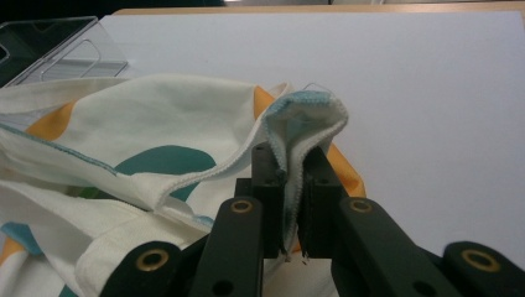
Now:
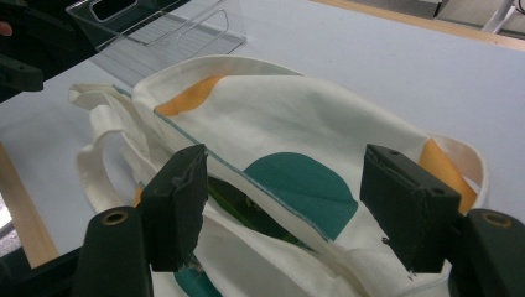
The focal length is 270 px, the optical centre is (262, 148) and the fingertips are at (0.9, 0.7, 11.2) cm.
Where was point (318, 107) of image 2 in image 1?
[168, 95]
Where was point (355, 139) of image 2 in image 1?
[209, 113]
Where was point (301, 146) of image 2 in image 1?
[167, 138]
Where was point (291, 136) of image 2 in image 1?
[156, 132]
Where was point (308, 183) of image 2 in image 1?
[175, 168]
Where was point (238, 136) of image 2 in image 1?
[106, 149]
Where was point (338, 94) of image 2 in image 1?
[180, 79]
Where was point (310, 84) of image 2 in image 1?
[154, 78]
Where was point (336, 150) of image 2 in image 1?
[198, 131]
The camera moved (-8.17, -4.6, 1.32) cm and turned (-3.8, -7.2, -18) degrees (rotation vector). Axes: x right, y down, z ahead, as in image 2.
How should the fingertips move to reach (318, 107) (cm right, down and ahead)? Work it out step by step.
Same point in image 1: (168, 95)
Lens distortion: small
Without the rotation = (168, 95) rotated by (3.8, 7.2, 18) degrees = (226, 57)
Disparity in x = 226 − 318 = -92 px
Pixels from centre = 226 − 262 = -36 px
Depth = (focal length × move right − pixels from centre × move ahead) ÷ disparity = (270 × (-8.17) − (-36) × 1.32) ÷ (-92) = (-2205.9 − (-47.52)) ÷ (-92) = -2158.38 ÷ (-92) = 23.5 cm
Right of the camera = (x − centre x) × depth ÷ focal length = (318 − 262) × 23.5 ÷ 270 = 4.9 cm
Down from the camera = (y − centre y) × depth ÷ focal length = (107 − 148) × 23.5 ÷ 270 = -3.6 cm
From the fingertips = (right, down, depth) − fingertips = (4.9, -3.6, 23.5) − (0.9, 0.7, 11.2) = (4.0, -4.3, 12.3) cm
Between the fingers? no
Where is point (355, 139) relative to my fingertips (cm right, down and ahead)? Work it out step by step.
Same point in image 1: (209, 113)
Lens distortion: small
Without the rotation = (209, 113) rotated by (3.8, 7.2, 18) degrees = (259, 86)
Disparity in x = 259 − 355 = -96 px
Pixels from centre = 259 − 262 = -3 px
Depth = (focal length × move right − pixels from centre × move ahead) ÷ disparity = (270 × (-8.17) − (-3) × 1.32) ÷ (-96) = (-2205.9 − (-3.96)) ÷ (-96) = -2201.94 ÷ (-96) = 22.9 cm
Right of the camera = (x − centre x) × depth ÷ focal length = (355 − 262) × 22.9 ÷ 270 = 7.9 cm
Down from the camera = (y − centre y) × depth ÷ focal length = (139 − 148) × 22.9 ÷ 270 = -0.8 cm
From the fingertips = (right, down, depth) − fingertips = (7.9, -0.8, 22.9) − (0.9, 0.7, 11.2) = (7.0, -1.5, 11.7) cm
Between the fingers? no
